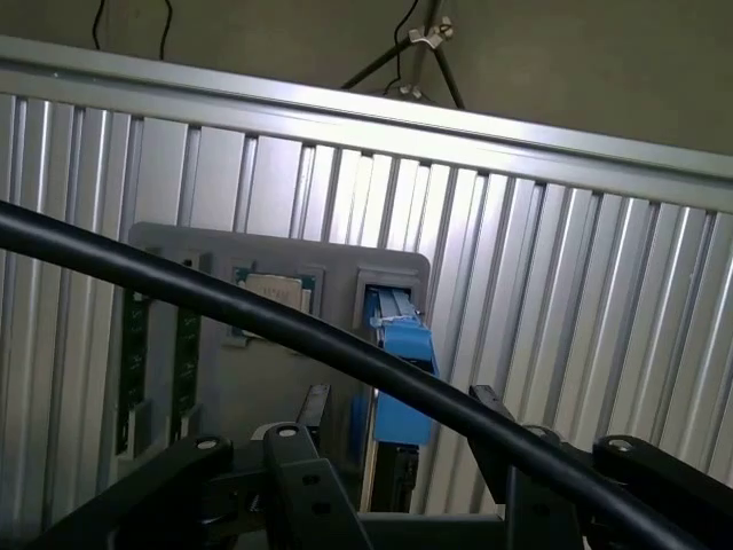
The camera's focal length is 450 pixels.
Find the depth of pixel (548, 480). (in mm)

Its depth is about 78 millimetres.

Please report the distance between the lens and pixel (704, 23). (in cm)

Around 113.6 centimetres.

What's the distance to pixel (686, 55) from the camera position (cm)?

The camera is 114.0 centimetres from pixel (686, 55).

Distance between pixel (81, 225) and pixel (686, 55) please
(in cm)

They're about 141.8 centimetres apart.

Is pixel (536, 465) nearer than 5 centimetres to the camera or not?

No

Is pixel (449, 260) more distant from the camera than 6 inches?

Yes

